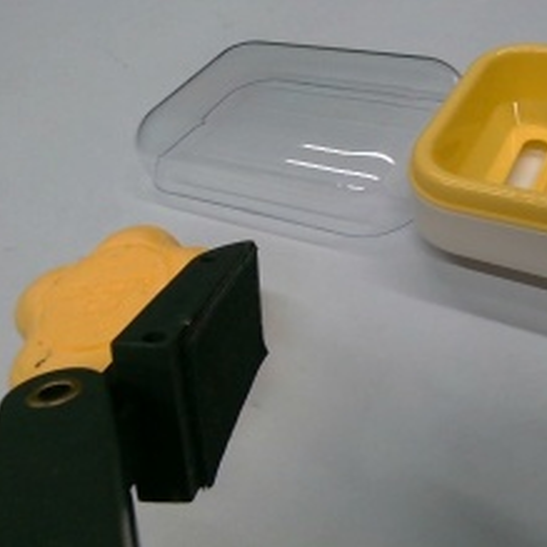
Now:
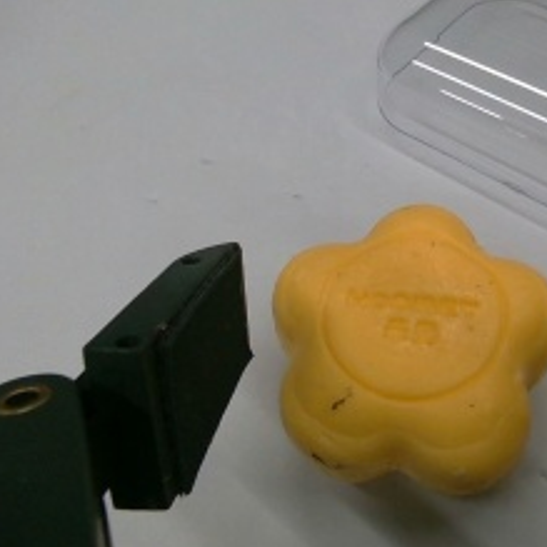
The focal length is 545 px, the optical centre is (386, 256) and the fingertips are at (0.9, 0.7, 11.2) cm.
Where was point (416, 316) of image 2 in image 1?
[107, 295]
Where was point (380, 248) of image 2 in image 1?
[92, 258]
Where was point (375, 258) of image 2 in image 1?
[86, 265]
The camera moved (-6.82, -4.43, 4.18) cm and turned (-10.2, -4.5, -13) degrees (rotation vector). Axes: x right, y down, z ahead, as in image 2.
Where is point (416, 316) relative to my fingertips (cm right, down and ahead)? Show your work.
In image 1: (107, 295)
Lens distortion: small
Without the rotation = (107, 295) rotated by (10.2, 4.5, 13) degrees = (165, 141)
Shift in x = 165 - 416 = -251 px
Pixels from centre = 165 - 386 = -221 px
Depth = (focal length * move right - pixels from centre * move ahead) / shift = (545 * (-6.82) - (-221) * 4.18) / (-251) = (-3716.9 - (-923.78)) / (-251) = -2793.12 / (-251) = 11.1 cm
Right of the camera = (x - centre x) * depth / focal length = (416 - 386) * 11.1 / 545 = 0.6 cm
Down from the camera = (y - centre y) * depth / focal length = (316 - 256) * 11.1 / 545 = 1.2 cm
Offset = (right, down, depth) - fingertips = (0.6, 1.2, 11.1) - (0.9, 0.7, 11.2) = (-0.3, 0.5, -0.1) cm
Would closing now pinch that exact spot? yes
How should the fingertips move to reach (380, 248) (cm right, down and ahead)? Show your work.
In image 1: (92, 258)
Lens distortion: small
Without the rotation = (92, 258) rotated by (10.2, 4.5, 13) degrees = (156, 101)
Shift in x = 156 - 380 = -224 px
Pixels from centre = 156 - 386 = -230 px
Depth = (focal length * move right - pixels from centre * move ahead) / shift = (545 * (-6.82) - (-230) * 4.18) / (-224) = (-3716.9 - (-961.4)) / (-224) = -2755.5 / (-224) = 12.3 cm
Right of the camera = (x - centre x) * depth / focal length = (380 - 386) * 12.3 / 545 = -0.1 cm
Down from the camera = (y - centre y) * depth / focal length = (248 - 256) * 12.3 / 545 = -0.2 cm
Offset = (right, down, depth) - fingertips = (-0.1, -0.2, 12.3) - (0.9, 0.7, 11.2) = (-1.0, -0.9, 1.1) cm
Would closing now pinch that exact spot? maybe
